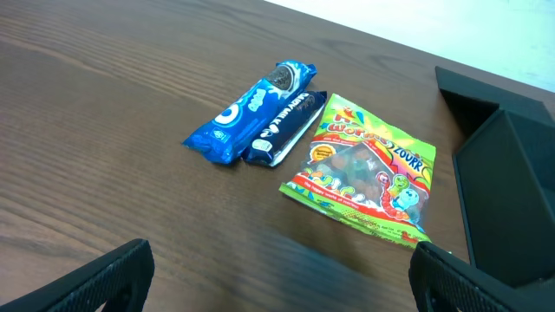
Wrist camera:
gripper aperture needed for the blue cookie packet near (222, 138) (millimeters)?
~37 mm
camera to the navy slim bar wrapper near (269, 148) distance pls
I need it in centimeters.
~26.4 cm
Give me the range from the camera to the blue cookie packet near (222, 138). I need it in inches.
~9.7 in
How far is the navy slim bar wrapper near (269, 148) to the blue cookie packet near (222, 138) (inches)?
~1.8 in
